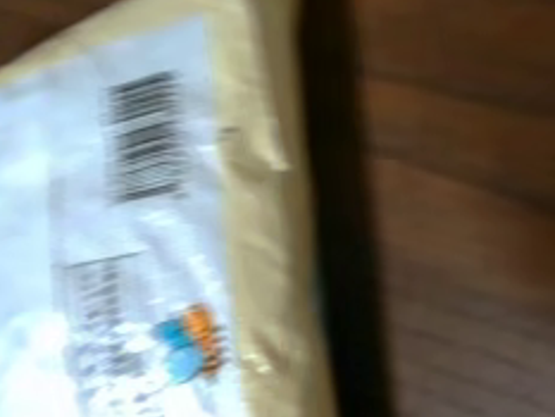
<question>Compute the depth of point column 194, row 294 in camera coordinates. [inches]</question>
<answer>5.8</answer>
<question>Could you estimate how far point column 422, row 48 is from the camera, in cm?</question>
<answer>15.1</answer>
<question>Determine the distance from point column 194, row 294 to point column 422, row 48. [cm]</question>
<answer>6.3</answer>
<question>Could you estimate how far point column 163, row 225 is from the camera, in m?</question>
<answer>0.151</answer>
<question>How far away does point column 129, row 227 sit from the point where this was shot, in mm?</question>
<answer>155</answer>
